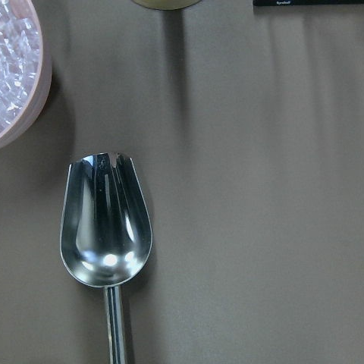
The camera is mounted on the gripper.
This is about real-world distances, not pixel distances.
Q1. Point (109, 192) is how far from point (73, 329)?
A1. 16.5 centimeters

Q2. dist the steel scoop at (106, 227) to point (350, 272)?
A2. 28.3 centimeters

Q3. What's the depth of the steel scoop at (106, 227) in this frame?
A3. 38.5 centimeters

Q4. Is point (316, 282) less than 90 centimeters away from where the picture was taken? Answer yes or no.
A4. yes

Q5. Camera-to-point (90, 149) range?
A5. 41.3 centimeters

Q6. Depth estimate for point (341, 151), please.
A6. 40.7 centimeters

